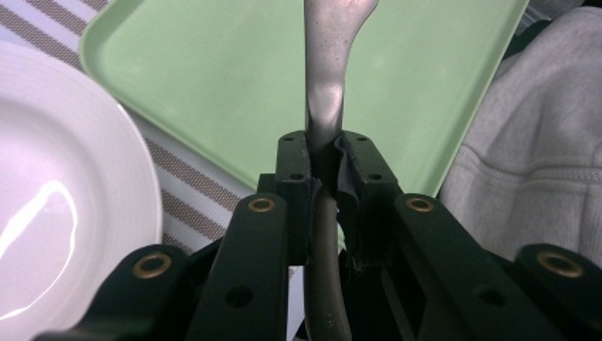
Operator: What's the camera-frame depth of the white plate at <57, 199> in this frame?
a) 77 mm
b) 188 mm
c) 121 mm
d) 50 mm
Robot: b
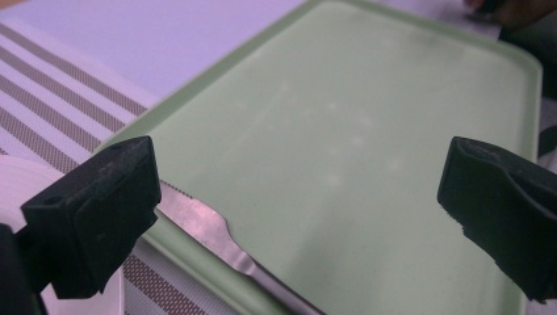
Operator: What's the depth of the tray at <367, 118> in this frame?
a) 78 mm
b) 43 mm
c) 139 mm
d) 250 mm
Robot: d
